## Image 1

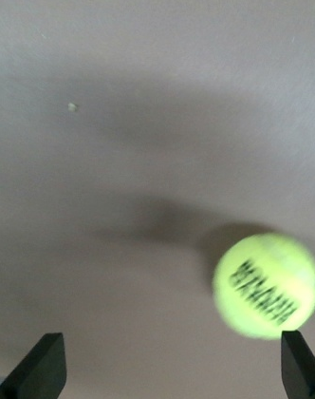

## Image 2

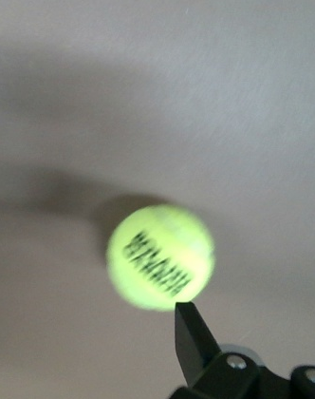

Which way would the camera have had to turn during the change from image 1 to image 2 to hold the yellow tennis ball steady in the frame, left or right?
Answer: left
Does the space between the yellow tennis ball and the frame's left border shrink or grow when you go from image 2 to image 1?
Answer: grow
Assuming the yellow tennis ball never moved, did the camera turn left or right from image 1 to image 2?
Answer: right
